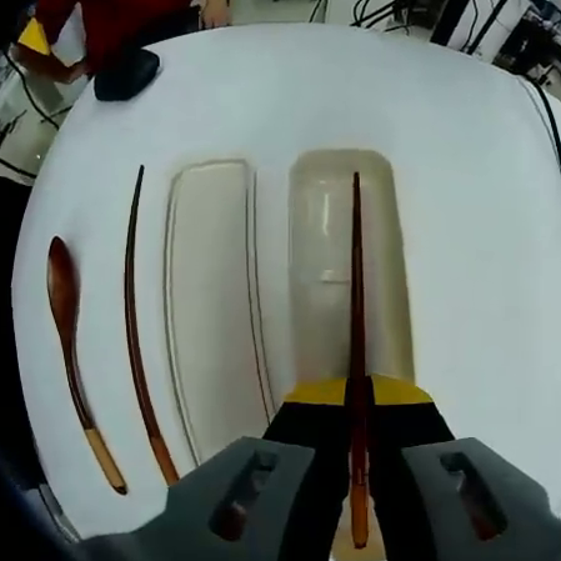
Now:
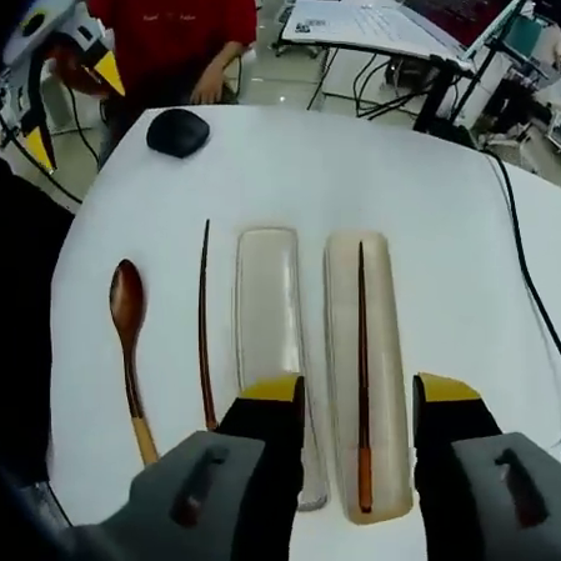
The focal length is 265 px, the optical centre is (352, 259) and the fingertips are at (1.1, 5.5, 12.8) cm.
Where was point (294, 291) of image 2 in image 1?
[245, 243]
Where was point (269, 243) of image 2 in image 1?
[212, 180]
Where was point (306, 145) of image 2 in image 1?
[281, 58]
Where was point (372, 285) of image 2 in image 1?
[369, 228]
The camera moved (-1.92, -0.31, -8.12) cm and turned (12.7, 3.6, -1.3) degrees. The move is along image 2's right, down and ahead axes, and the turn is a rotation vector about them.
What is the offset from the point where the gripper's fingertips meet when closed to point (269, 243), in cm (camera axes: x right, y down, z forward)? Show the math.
Same point in image 1: (212, 180)
Lens distortion: too large to triangulate
Depth ~ 22.2 cm
Right of the camera ~ -7.3 cm
Down from the camera ~ -1.5 cm
From the fingertips = (right, down, depth) - fingertips = (-7.3, -1.5, 22.2) - (1.1, 5.5, 12.8) = (-8.4, -7.0, 9.4) cm
Would the fingertips close on that exact spot? no
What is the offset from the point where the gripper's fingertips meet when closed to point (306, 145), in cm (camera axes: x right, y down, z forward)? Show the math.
Same point in image 1: (281, 58)
Lens distortion: too large to triangulate
Depth ~ 28.9 cm
Right of the camera ~ -5.4 cm
Down from the camera ~ -13.5 cm
From the fingertips = (right, down, depth) - fingertips = (-5.4, -13.5, 28.9) - (1.1, 5.5, 12.8) = (-6.5, -19.0, 16.1) cm
Would the fingertips close on that exact spot? no
